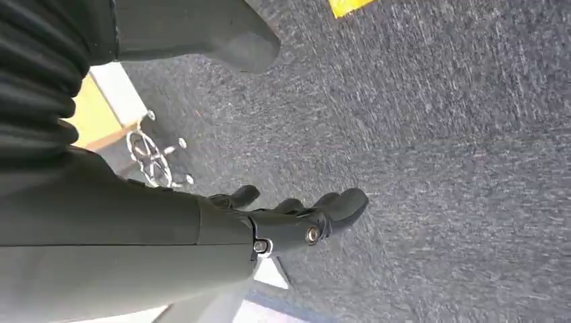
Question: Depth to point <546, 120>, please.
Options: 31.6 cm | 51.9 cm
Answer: 51.9 cm

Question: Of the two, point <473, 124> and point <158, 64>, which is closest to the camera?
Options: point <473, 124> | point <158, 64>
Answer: point <473, 124>

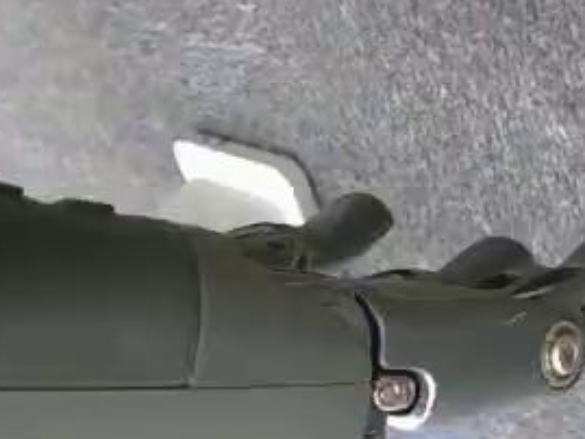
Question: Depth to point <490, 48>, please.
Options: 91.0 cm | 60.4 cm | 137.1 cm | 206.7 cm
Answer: 91.0 cm

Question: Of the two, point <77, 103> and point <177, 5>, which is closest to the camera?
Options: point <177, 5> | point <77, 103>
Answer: point <177, 5>

